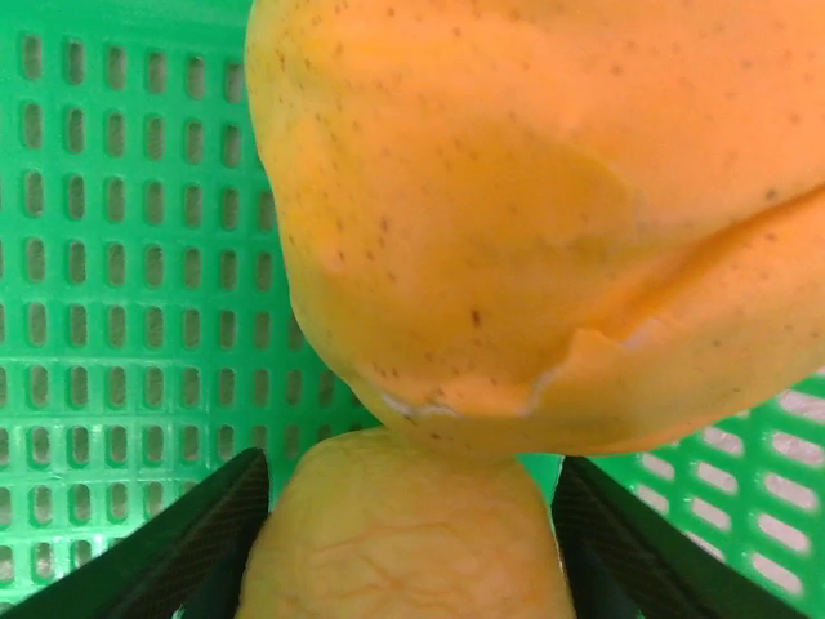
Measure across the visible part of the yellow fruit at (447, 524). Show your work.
Physical size ≈ 4.8 cm
Endpoints: (266, 524), (549, 524)
Size in the image = 549 - 266 = 283 px
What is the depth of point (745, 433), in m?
0.090
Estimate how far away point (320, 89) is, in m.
0.061
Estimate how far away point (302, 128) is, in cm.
6.5
